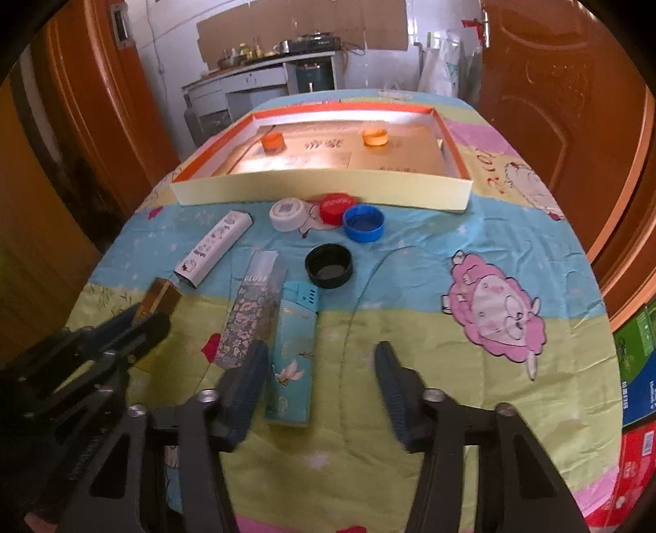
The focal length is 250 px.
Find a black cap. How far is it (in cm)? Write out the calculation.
Pixel: (329, 263)
Edges: (306, 270), (351, 262)
Size in pixels = √((351 − 306)² + (270 − 262)²) = 46 px
True size ≈ 2.9 cm
Distance = focal length × true size ÷ size in pixels = 250 × 2.9 ÷ 46 = 15.8 cm
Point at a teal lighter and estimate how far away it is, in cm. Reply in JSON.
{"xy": [290, 382], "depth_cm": 11.6}
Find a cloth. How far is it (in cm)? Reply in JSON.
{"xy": [342, 472], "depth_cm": 9.4}
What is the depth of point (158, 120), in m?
0.273
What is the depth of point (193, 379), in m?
0.132
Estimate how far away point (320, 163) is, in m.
0.253
